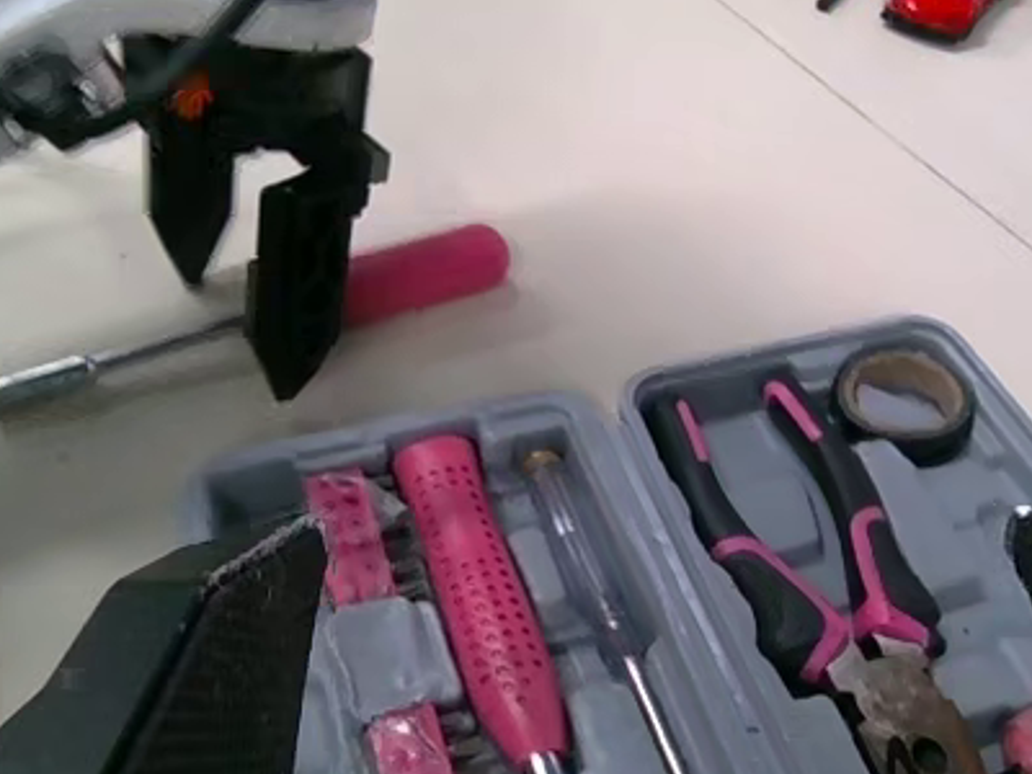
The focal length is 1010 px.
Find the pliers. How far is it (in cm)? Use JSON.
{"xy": [824, 648], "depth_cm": 25.0}
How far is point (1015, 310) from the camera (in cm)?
36.1
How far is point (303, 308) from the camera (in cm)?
30.6
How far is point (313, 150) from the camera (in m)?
0.285
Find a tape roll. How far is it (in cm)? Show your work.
Position in the image: (893, 370)
Edge pixels: (842, 372), (971, 431)
Span in pixels = √((971 − 842)² + (431 − 372)²) = 142 px
Physical span ≈ 4.3 cm
Distance = focal length × physical span ÷ span in pixels = 1010 × 4.3 ÷ 142 = 30.6 cm
